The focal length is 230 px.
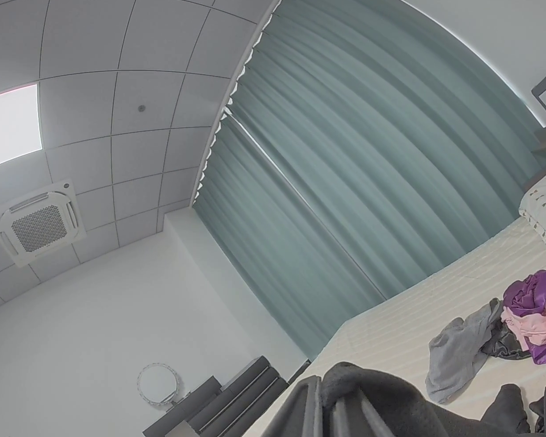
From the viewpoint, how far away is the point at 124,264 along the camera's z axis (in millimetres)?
3022

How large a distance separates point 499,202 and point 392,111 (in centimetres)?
93.7

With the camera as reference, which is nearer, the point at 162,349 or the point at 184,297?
the point at 162,349

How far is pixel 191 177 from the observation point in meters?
3.192

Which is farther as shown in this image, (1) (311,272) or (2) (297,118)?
(1) (311,272)

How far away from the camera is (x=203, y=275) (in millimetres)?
3024

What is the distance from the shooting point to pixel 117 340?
7.746ft

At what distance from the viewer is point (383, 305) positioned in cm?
136.8

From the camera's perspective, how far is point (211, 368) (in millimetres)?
2535

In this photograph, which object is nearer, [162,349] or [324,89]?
[324,89]

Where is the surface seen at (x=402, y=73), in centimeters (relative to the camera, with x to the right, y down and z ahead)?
(81.0, -102.1, 128.9)

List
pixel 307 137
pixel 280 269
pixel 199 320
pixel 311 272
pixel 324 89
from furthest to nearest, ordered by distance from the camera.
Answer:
1. pixel 199 320
2. pixel 280 269
3. pixel 311 272
4. pixel 307 137
5. pixel 324 89

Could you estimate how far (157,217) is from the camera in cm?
330.5

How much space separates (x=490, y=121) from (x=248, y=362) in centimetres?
351.1

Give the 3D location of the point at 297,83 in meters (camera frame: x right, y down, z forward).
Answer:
(0.173, -1.165, 1.869)

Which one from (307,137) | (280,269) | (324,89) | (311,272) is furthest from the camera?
(280,269)

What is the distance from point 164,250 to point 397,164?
10.724 ft

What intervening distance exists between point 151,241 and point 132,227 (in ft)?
1.424

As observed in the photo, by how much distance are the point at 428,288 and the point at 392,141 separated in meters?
1.025

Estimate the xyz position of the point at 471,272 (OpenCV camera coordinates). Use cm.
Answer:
(89.9, 21.4, 77.6)

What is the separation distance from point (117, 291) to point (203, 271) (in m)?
1.231

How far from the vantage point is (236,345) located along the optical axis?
9.273 feet

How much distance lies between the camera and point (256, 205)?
2591 millimetres
